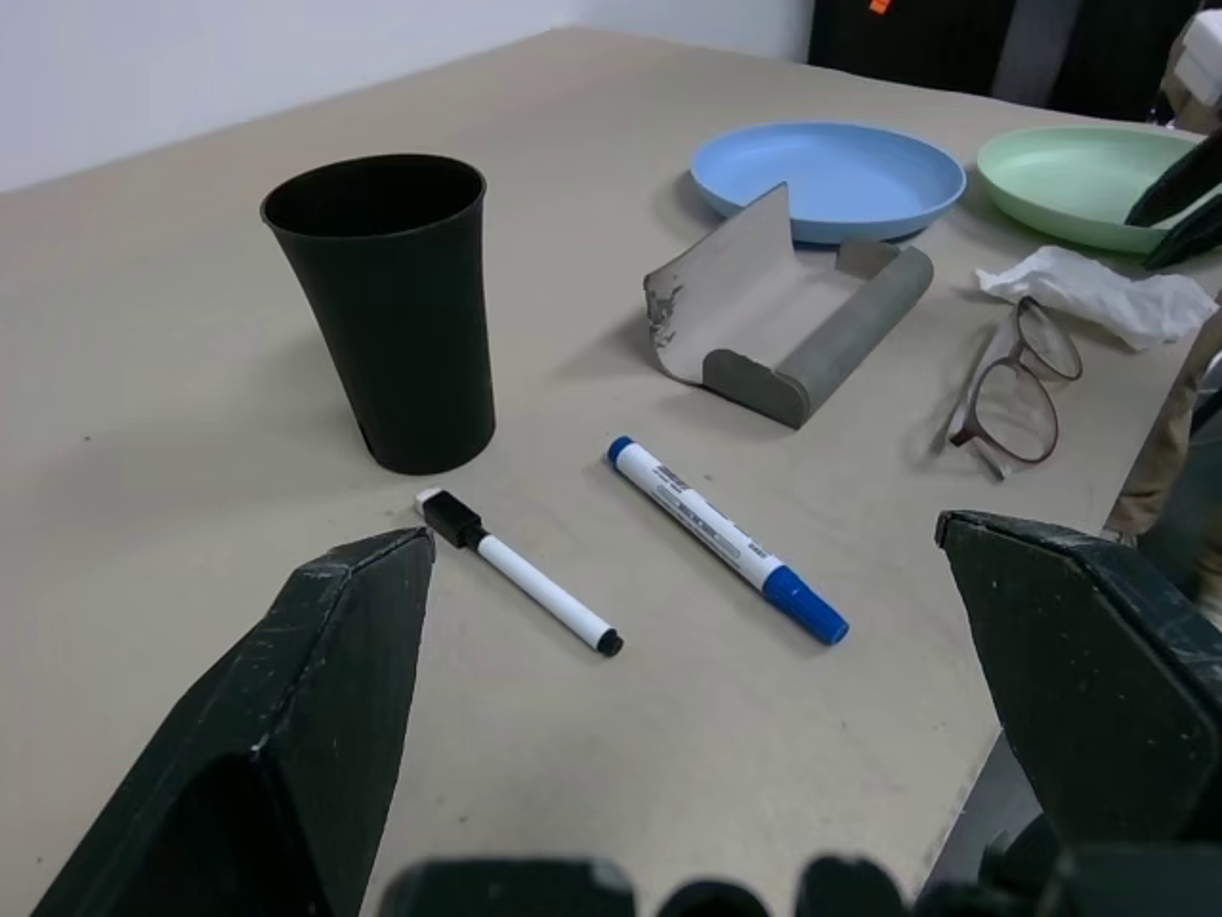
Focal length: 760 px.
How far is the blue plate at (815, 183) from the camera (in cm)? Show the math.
Physical size ≈ 17.8 cm
Endpoints: (697, 183), (965, 183)
Size in the image = 965 − 697 = 268 px
Depth = focal length × physical size ÷ size in the image = 760 × 17.8 ÷ 268 = 50.5 cm
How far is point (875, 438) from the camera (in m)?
0.335
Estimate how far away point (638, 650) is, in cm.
25.5
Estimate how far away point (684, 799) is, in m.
0.217
